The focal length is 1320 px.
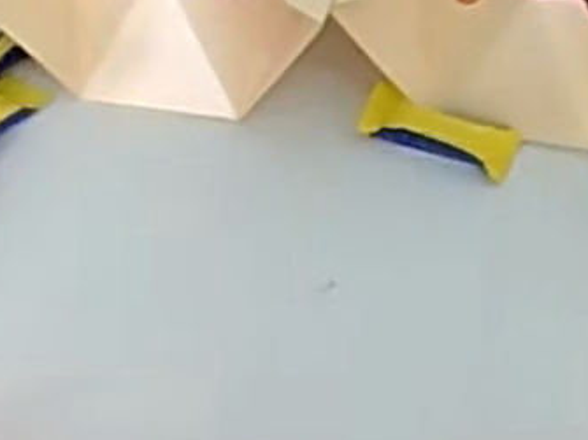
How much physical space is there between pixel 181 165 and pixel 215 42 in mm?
53

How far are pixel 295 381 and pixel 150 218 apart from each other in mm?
98

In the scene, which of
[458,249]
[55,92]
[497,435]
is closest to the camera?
[497,435]

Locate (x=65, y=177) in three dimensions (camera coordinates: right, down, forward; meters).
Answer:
(-0.093, -0.017, 0.549)

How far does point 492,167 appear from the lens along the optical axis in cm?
53.4

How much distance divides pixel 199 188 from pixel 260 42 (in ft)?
0.219

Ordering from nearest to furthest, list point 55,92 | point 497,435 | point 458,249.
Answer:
1. point 497,435
2. point 458,249
3. point 55,92

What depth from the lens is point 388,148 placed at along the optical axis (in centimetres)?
54.4

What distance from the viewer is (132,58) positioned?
559mm

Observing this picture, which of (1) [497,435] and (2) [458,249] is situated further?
(2) [458,249]

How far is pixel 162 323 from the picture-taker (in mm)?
506

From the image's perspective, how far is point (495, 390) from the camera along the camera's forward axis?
475 millimetres

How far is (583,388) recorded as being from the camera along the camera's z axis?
0.470 metres

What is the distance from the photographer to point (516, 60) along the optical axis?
0.538 m

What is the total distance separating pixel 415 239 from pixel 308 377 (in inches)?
2.93

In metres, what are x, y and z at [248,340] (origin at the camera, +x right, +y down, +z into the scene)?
(-0.017, 0.046, 0.498)

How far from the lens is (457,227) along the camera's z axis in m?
0.521

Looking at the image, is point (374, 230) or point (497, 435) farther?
point (374, 230)

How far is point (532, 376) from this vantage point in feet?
1.563

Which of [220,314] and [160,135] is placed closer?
[220,314]

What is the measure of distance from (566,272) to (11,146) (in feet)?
0.768

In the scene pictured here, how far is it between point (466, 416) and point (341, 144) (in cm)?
13.6

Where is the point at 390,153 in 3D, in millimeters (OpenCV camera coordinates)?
(40, -28, 544)
